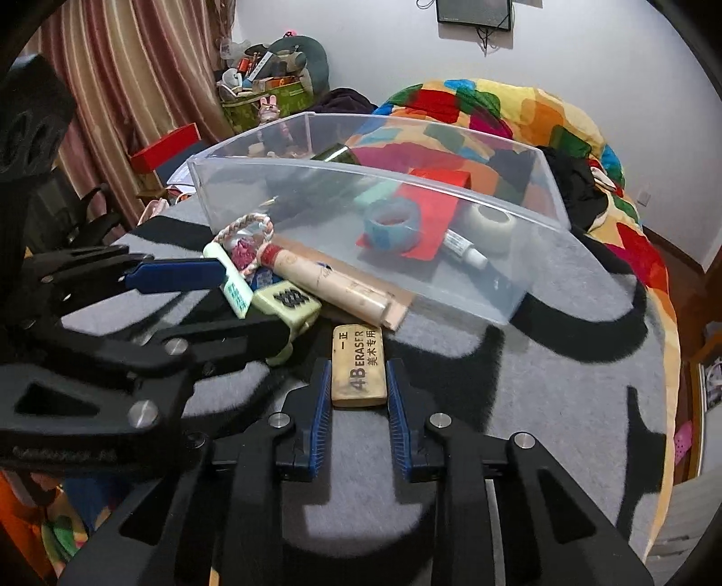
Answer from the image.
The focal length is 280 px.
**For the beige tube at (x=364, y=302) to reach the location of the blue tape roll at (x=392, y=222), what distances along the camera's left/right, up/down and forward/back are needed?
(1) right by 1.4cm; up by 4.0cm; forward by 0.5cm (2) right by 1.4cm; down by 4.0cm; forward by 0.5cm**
1

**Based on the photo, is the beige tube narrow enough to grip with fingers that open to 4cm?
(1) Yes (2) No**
1

